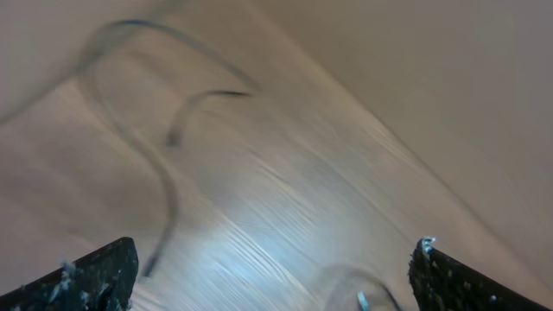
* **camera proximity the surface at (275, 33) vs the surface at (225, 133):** the surface at (225, 133)
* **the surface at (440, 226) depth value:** 24.3 inches
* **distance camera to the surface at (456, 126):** 20.5 inches
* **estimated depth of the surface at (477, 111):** 18.6 inches
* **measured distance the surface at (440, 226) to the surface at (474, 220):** 4.2 inches
